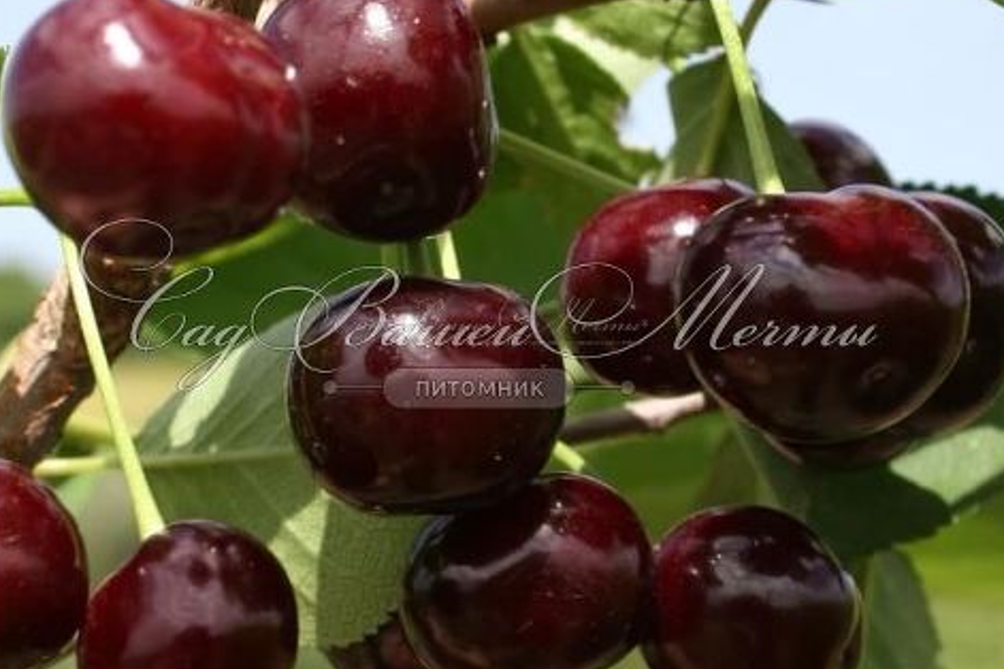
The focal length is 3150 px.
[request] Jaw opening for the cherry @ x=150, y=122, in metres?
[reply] 0.024
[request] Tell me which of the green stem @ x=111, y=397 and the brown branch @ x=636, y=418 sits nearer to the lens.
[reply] green stem
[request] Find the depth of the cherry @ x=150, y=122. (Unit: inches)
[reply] 9.5
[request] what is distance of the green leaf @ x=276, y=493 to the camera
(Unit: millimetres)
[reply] 328
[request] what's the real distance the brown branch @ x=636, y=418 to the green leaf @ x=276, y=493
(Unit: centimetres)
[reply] 5.3
